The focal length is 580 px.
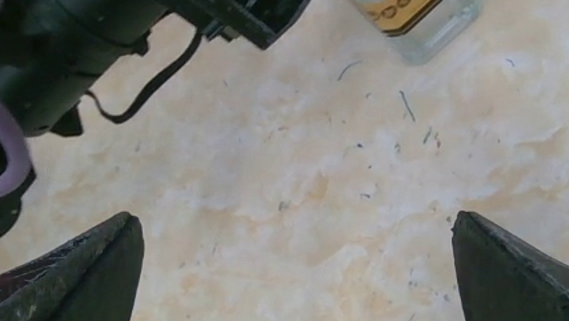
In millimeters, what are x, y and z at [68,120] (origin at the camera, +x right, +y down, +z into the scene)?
(-112, -21, 305)

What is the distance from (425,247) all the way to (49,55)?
0.216 metres

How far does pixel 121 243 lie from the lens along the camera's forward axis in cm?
13.1

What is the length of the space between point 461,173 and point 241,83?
0.188 m

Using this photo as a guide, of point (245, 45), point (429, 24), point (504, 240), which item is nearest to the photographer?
point (504, 240)

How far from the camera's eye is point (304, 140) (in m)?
0.391

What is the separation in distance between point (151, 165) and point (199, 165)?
49mm

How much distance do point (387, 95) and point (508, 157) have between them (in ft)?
0.294

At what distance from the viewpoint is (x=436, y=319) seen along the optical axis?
30.6cm

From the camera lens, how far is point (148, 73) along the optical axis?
0.499 metres

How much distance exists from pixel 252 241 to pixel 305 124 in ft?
0.284

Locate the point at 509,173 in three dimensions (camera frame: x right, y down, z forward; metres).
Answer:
(0.124, 0.007, 0.311)

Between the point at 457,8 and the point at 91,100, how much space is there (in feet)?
1.110

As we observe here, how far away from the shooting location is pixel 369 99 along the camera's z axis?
0.375m

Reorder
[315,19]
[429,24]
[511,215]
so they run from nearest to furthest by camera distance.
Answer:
[511,215] → [429,24] → [315,19]

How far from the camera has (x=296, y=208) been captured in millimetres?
375

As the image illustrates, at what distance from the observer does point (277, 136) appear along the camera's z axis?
1.324 feet

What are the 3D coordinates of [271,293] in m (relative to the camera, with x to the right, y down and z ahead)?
(-0.008, 0.083, 0.363)

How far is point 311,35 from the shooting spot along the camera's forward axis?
421 mm

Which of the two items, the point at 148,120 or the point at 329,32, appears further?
the point at 148,120

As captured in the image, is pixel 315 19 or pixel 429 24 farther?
pixel 315 19

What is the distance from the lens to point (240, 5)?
9.40 inches

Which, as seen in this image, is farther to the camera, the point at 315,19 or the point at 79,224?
the point at 79,224
